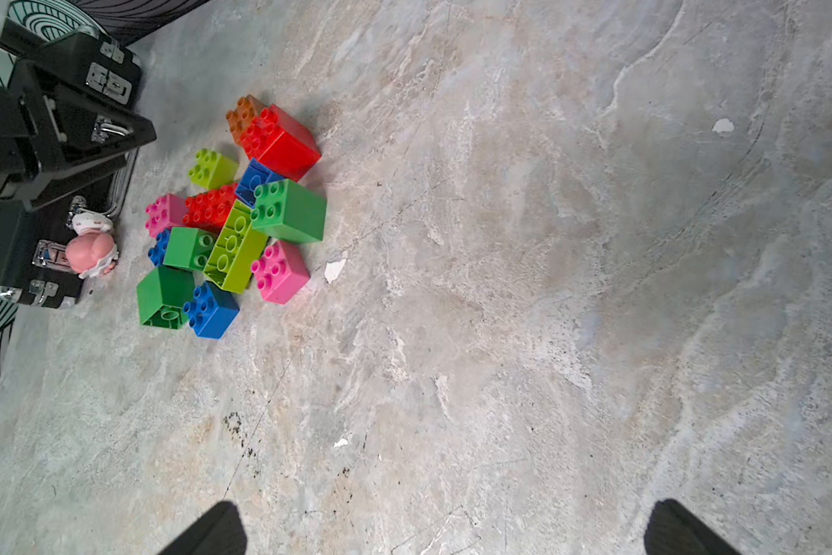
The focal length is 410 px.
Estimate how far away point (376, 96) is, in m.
0.323
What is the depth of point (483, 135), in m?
0.271
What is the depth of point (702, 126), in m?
0.212
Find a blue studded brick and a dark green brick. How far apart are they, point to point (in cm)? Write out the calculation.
Blue studded brick: at (211, 309), depth ≈ 33.5 cm
Dark green brick: at (289, 211), depth ≈ 29.3 cm
Difference in the image plane ≈ 10.3 cm
Depth difference = 33.5 - 29.3 = 4.2 cm
Total distance = √(difference in the image plane² + depth difference²) = √(10.3² + 4.2²) = 11.1 cm
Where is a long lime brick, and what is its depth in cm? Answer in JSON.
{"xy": [233, 246], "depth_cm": 34.6}
